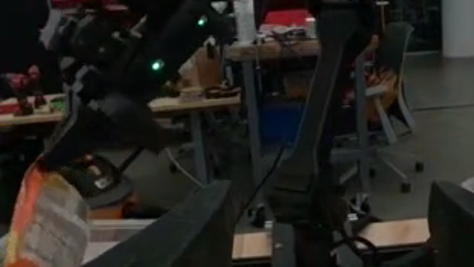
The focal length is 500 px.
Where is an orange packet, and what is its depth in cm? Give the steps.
Location: (51, 218)
Opposite edges: (10, 223), (89, 241)
Span in the image = sqrt((89 - 10)**2 + (241 - 223)**2) = 81 px
Actual span ~ 7.5 cm
Depth = focal length * actual span / span in the image = 500 * 7.5 / 81 = 46.3 cm
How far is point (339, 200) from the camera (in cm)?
65.7
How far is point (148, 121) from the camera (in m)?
0.40
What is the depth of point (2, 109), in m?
2.89
